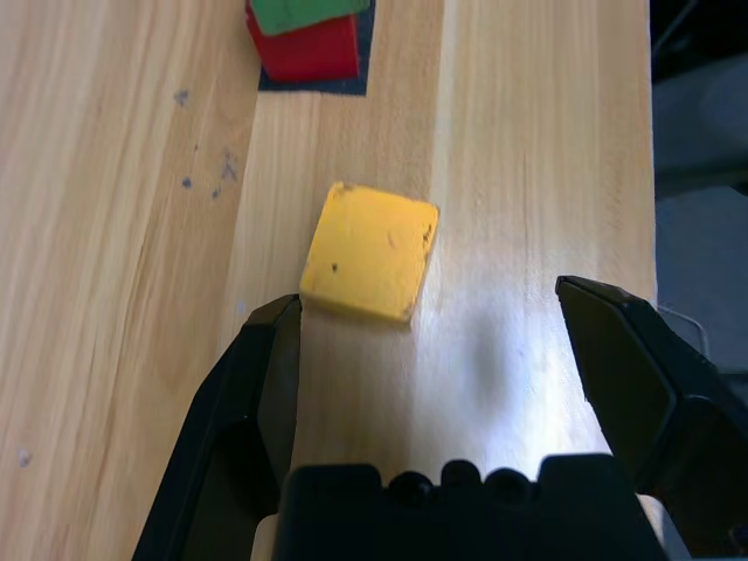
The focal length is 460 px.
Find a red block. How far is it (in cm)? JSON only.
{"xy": [320, 52], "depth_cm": 18.7}
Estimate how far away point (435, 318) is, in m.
0.181
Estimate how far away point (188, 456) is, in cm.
7.1
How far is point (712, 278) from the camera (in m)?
0.681
